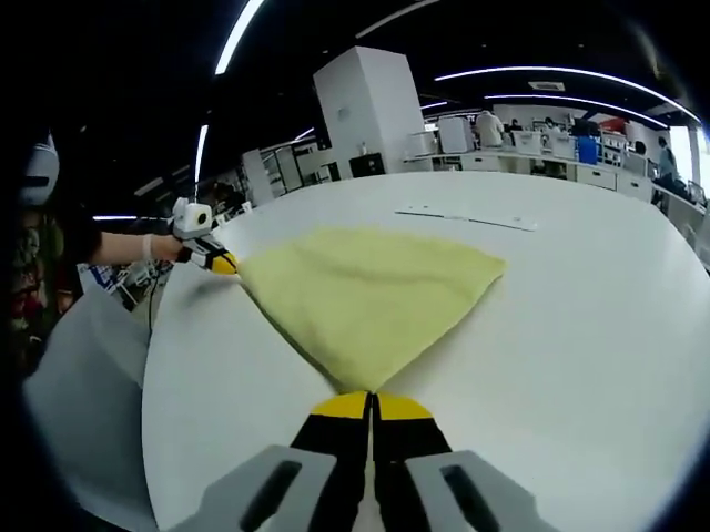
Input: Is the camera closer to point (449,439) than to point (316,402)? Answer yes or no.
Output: Yes.
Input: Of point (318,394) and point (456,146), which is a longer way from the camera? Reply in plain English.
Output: Farther: point (456,146)
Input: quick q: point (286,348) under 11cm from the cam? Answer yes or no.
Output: No.
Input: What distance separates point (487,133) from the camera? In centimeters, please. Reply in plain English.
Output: About 281.0cm.
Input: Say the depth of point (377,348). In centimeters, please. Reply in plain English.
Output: It's roughly 15.1cm from the lens.
